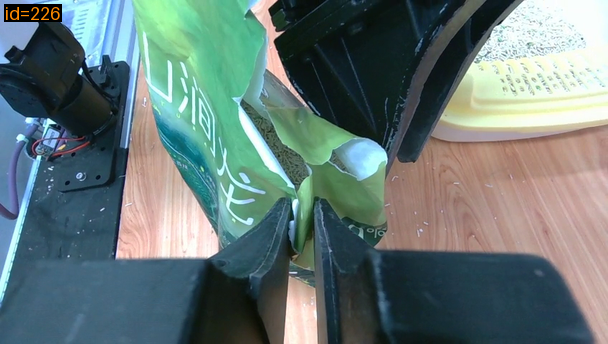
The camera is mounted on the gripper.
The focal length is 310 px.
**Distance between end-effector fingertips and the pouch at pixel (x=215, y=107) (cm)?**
6.0 centimeters.

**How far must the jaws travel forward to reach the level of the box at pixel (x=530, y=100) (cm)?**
12.3 centimeters.

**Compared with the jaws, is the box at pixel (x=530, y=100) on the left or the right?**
Right.

